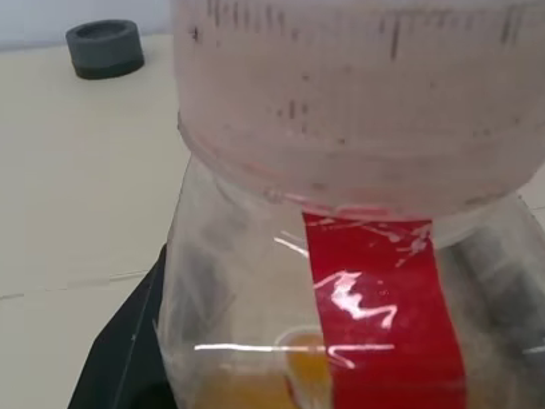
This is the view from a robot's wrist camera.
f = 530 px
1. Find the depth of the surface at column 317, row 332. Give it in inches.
2.7 inches
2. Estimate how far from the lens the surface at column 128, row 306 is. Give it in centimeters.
7.4 centimeters
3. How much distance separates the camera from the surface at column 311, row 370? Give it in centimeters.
6.5 centimeters
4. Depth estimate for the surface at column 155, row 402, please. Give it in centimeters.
6.4 centimeters
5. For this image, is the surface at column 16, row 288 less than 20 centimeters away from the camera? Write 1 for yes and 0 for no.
0
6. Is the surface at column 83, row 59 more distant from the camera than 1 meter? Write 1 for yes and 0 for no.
0
